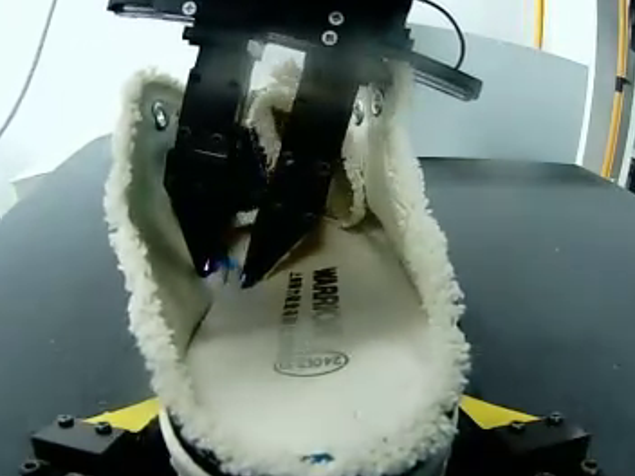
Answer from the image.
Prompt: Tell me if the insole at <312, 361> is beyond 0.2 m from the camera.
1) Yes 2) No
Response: 2)

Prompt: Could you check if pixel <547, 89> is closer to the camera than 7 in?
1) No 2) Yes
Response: 1)

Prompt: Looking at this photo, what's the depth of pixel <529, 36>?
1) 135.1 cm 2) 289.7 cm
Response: 1)

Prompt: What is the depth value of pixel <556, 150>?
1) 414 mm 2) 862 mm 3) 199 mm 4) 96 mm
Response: 1)

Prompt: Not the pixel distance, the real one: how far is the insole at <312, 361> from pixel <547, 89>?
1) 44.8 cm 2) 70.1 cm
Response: 1)

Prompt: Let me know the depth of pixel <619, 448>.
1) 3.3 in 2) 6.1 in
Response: 1)

